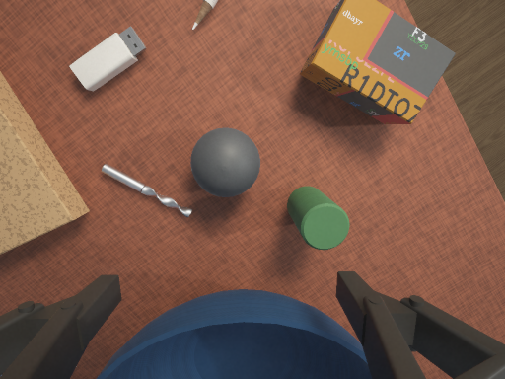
Would the gripper have to move left or right to meet the cylinder?
right
Give me the in-plane correction for aiming the gripper at the drill bit. (in cm)
left: 6.3; up: 3.1
In your own frame, how far and which ways do you need to move to touch the ball? (in cm)
left: 0.4; up: 5.3; forward: 3.5
Please report the distance between the lens and the cylinder. (in cm)
15.1
Say the move that gets the fingers lined up with the plug. (in cm)
left: 7.5; up: 11.2
how far ahead of the gripper tips is the drill bit along its axis
(in cm)
7.0
The box seen at x=376, y=61 within 7 centimetres of the fingers' ends? Write 1 for yes and 0 for no.
0
What distance lies between pixel x=446, y=154 and the tips of the gripper? (in cm)
18.1
